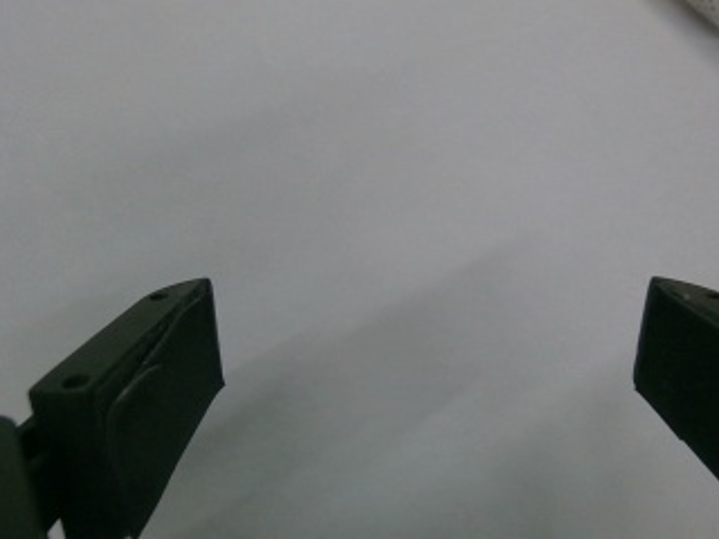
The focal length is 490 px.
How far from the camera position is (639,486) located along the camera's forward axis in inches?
5.14

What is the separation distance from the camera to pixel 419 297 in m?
0.145

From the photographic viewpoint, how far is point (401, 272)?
148 millimetres

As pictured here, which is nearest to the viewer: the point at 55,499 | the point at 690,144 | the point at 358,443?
the point at 55,499

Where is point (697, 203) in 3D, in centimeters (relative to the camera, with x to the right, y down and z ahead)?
(12.5, -2.5, 17.4)

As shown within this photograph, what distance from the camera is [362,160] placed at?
162 millimetres

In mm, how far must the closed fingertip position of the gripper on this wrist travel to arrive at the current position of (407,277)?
35

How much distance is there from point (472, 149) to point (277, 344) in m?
0.096

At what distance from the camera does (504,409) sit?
135 millimetres

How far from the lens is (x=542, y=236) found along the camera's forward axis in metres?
0.159

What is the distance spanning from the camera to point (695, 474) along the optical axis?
0.133 meters

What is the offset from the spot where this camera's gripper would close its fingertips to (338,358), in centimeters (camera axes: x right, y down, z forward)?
(-2.0, 1.7, 2.2)

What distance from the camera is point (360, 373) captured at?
134mm

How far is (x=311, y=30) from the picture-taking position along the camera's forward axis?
184 mm

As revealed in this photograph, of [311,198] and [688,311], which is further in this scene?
[311,198]

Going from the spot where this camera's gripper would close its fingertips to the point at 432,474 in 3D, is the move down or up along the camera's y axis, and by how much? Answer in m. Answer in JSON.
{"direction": "down", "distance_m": 0.046}

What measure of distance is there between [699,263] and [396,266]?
108mm

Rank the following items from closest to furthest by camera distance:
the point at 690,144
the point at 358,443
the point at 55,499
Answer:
the point at 55,499 → the point at 358,443 → the point at 690,144

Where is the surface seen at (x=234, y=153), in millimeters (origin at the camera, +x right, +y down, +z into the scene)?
(-40, -37, 157)

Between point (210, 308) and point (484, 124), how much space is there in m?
0.127

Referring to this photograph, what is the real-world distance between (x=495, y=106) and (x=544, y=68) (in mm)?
33

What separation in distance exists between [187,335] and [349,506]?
0.066 metres

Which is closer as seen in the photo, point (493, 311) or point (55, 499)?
point (55, 499)

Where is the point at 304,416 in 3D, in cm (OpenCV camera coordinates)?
(-1.4, 3.8, 12.8)

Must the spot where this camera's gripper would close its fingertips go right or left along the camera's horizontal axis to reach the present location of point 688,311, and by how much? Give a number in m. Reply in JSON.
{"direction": "right", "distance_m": 0.041}

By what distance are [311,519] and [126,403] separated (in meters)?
0.070

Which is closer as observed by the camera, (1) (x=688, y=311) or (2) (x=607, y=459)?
(1) (x=688, y=311)
